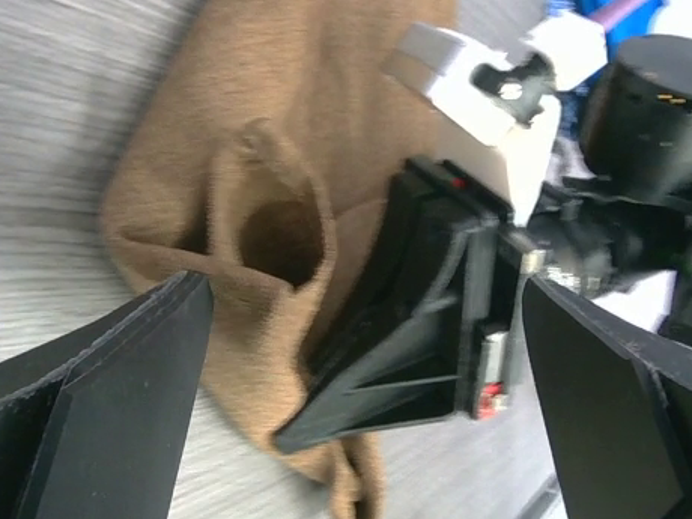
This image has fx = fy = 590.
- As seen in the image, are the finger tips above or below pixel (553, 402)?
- In the image, the finger tips are above pixel (553, 402).
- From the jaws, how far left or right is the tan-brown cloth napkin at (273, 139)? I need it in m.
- 0.033 meters left, roughly.
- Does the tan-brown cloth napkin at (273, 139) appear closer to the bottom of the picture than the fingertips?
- No.
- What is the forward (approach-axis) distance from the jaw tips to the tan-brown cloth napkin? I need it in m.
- That'd be 0.069 meters.
